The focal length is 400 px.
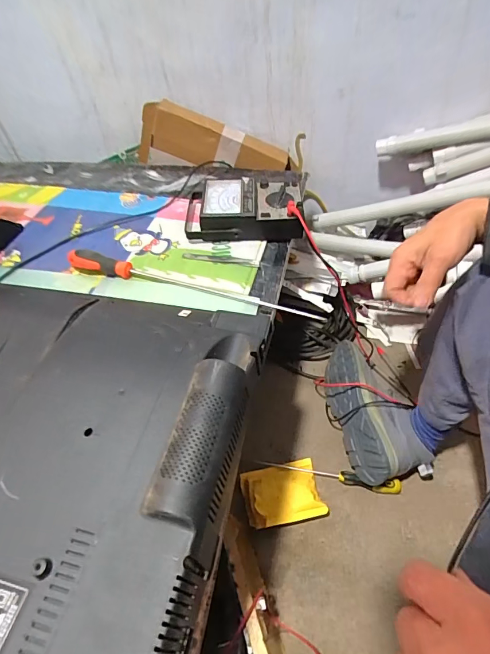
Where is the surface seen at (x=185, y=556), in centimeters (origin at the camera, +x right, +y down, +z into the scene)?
(-4.4, 16.8, 29.1)

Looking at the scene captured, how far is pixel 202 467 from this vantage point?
32.3 cm

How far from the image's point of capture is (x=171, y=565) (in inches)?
11.29

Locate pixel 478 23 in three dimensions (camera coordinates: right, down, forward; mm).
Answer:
(375, -488, 633)

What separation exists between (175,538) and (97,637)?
7.4cm

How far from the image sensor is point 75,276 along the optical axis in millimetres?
598

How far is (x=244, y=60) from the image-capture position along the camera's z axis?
72.2cm

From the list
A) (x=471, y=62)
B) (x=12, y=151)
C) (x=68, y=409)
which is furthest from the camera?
(x=12, y=151)

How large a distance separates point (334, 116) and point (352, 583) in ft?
2.654

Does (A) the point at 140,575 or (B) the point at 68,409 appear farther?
(B) the point at 68,409

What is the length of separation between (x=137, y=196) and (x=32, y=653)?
65.6 cm

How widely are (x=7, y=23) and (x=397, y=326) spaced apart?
37.07 inches

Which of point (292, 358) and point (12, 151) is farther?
point (12, 151)

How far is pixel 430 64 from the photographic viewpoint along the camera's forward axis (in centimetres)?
69.6

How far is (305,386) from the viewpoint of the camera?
2.615 feet

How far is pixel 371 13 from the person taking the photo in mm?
649

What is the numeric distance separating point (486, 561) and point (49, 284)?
2.094ft

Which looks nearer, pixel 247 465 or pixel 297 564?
pixel 297 564

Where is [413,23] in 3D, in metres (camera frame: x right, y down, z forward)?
(0.283, -0.509, 0.660)

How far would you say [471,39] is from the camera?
0.650 m

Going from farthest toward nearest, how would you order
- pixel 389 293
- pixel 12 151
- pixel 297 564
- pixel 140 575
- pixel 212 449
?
pixel 12 151
pixel 297 564
pixel 389 293
pixel 212 449
pixel 140 575

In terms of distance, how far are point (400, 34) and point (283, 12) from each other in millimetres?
234

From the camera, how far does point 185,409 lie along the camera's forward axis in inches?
14.15
